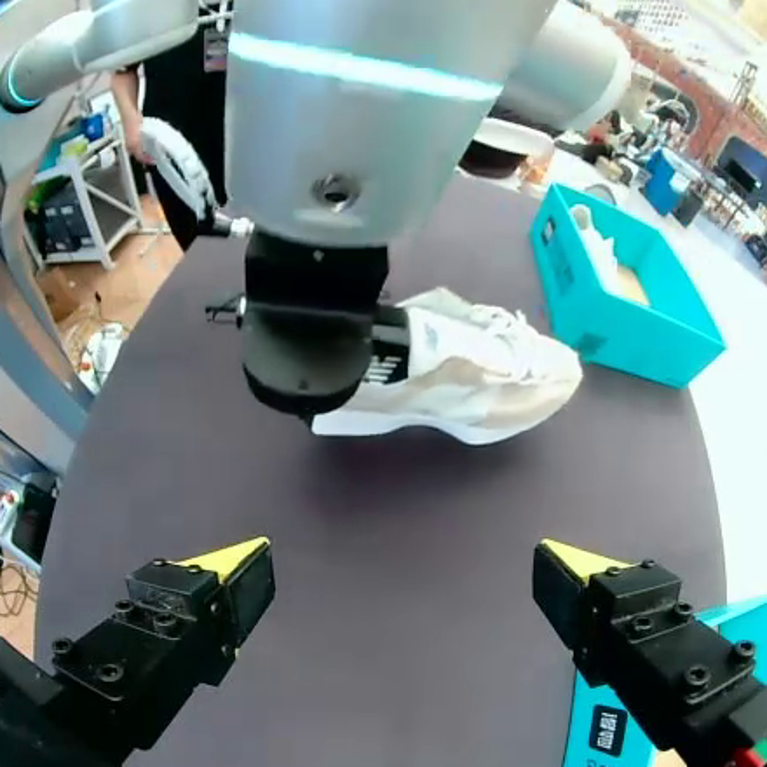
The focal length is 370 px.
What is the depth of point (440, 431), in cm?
43.0
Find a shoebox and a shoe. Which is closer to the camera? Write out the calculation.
Shoebox: pixel (665, 337), depth ≈ 46.0 cm
Shoe: pixel (487, 377), depth ≈ 29.6 cm
Comparison: 29.6 < 46.0
Closer: shoe
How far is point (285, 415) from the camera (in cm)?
40.7
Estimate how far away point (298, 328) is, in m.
0.174
